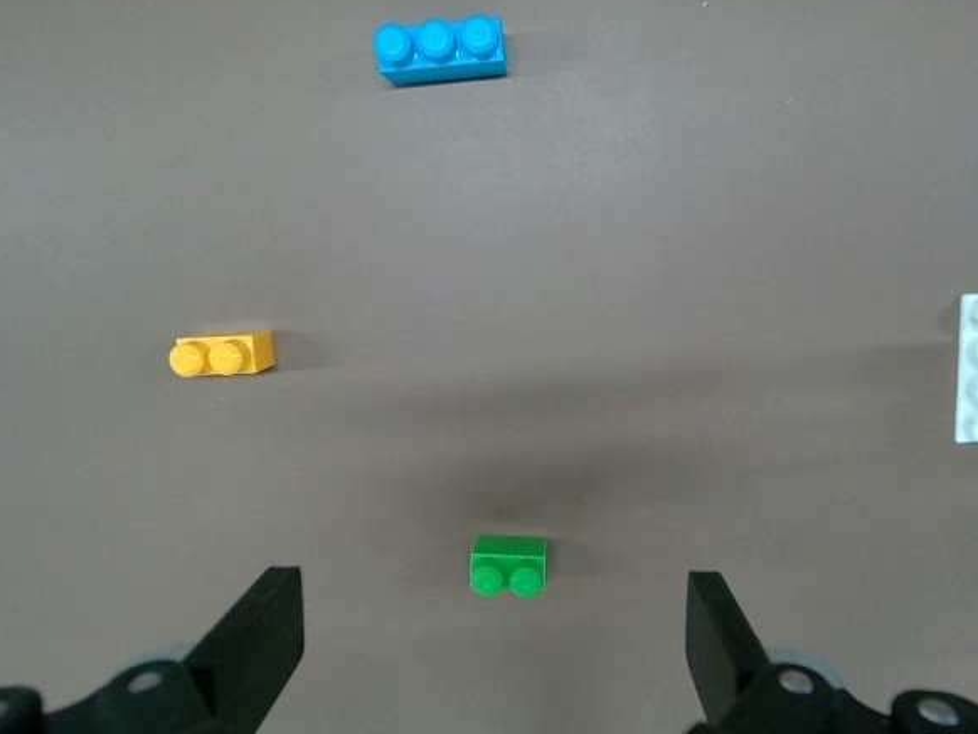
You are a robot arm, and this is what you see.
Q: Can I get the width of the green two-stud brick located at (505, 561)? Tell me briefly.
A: About 1.7 inches across.
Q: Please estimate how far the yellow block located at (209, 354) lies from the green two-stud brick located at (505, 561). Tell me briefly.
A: Straight line: 11.4 inches.
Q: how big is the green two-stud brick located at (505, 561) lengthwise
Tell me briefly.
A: 2.4 inches, roughly.
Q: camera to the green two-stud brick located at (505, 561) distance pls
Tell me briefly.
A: Depth: 21.1 inches.
